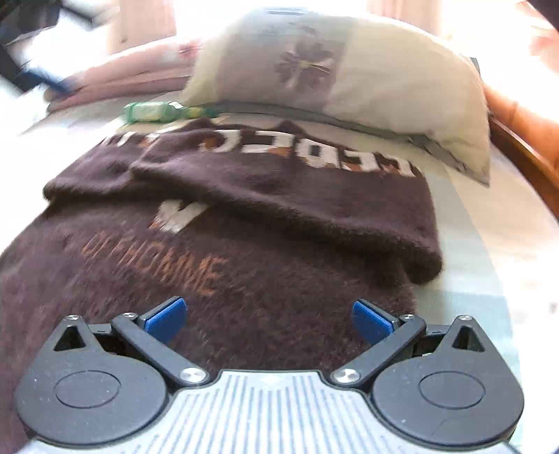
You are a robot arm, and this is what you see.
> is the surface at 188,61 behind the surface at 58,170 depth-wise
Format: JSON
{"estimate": true}
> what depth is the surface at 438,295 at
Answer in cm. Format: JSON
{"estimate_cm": 18.2}
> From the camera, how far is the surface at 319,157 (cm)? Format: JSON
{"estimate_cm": 29.2}
